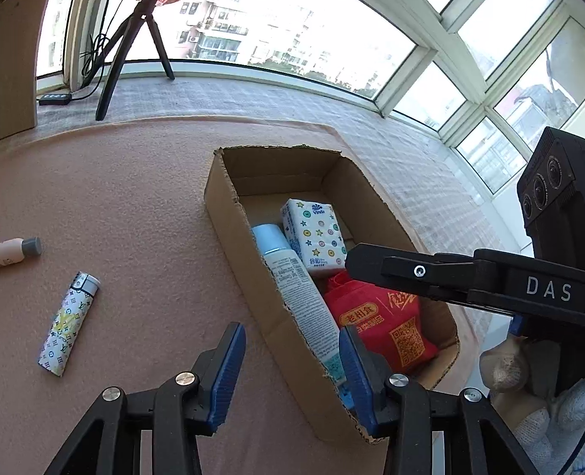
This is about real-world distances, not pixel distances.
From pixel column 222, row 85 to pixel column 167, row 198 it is 348 millimeters.
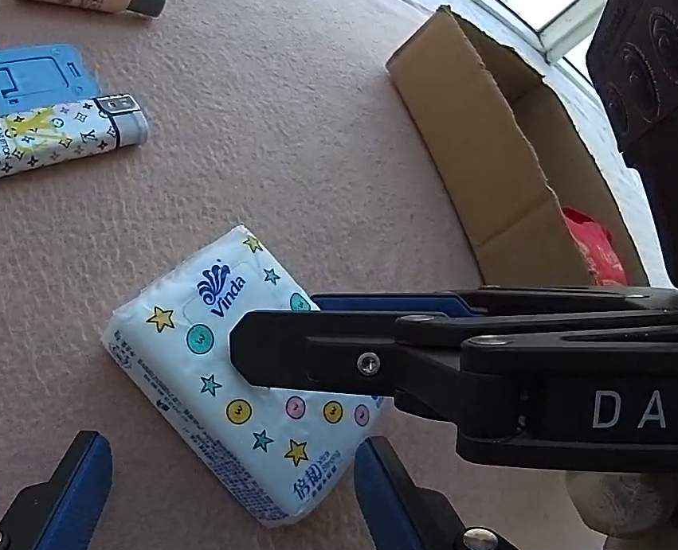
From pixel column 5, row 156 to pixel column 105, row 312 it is 60 millimeters.
